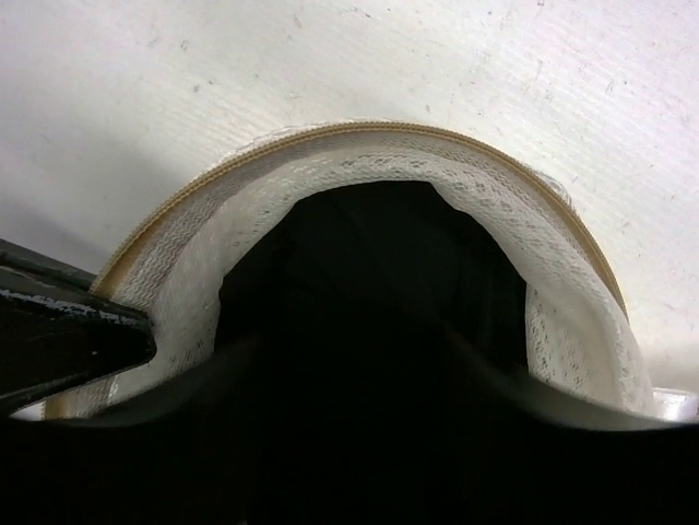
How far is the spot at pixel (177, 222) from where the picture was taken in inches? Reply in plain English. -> The photo places the spot at pixel (177, 222) at a depth of 3.7 inches.
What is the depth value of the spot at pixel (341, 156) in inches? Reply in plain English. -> The camera is separated from the spot at pixel (341, 156) by 4.0 inches.
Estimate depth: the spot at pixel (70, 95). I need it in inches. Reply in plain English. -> The spot at pixel (70, 95) lies at roughly 6.8 inches from the camera.
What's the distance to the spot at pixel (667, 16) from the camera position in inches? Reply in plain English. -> In camera coordinates, the spot at pixel (667, 16) has a depth of 6.9 inches.
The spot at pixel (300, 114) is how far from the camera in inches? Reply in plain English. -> Relative to the camera, the spot at pixel (300, 114) sits at a depth of 6.8 inches.
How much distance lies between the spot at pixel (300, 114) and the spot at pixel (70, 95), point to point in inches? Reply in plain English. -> The segment joining the spot at pixel (300, 114) and the spot at pixel (70, 95) has a length of 3.7 inches.
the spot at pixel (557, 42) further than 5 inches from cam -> Yes.
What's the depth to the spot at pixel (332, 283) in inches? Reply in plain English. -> From the viewpoint of this photo, the spot at pixel (332, 283) is 6.6 inches away.
